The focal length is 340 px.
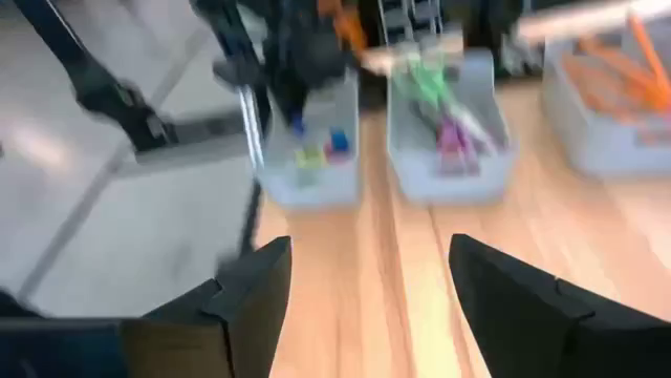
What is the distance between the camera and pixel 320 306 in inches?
14.16

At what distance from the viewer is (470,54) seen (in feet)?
1.653

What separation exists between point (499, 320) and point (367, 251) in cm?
31.5

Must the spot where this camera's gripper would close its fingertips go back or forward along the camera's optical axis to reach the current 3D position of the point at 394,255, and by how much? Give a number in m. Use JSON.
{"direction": "forward", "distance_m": 0.270}

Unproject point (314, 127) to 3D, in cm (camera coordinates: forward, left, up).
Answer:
(55.6, 3.8, 10.4)

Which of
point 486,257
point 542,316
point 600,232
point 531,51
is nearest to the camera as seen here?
point 542,316

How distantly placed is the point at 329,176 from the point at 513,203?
8.40 inches

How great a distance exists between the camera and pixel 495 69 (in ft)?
1.744

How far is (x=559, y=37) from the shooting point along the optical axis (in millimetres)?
450

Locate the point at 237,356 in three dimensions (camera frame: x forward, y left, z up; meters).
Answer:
(0.064, 0.019, -0.031)

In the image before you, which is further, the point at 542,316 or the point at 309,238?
the point at 309,238

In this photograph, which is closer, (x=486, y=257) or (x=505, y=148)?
(x=486, y=257)

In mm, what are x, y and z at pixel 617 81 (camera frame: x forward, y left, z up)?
(401, -335, 131)

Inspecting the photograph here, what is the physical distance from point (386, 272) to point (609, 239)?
0.224 meters

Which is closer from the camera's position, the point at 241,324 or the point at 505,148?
the point at 241,324

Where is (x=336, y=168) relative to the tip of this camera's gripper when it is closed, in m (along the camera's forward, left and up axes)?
(0.284, 0.012, 0.044)

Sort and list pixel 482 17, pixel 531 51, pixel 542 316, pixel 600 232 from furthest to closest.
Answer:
1. pixel 531 51
2. pixel 482 17
3. pixel 600 232
4. pixel 542 316

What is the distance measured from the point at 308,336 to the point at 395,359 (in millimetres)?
89

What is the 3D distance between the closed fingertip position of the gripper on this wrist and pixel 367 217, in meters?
0.315

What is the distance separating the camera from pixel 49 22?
0.467 meters

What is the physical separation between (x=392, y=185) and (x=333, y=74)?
0.164 m

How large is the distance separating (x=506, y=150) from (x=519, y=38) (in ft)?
0.886

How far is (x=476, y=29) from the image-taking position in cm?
47.9

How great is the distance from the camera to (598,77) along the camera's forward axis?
41.5 centimetres

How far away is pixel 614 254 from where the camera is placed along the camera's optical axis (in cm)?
32.3

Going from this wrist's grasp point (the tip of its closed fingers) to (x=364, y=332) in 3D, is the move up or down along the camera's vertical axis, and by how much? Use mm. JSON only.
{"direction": "down", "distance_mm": 119}

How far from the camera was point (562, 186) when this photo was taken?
386 millimetres
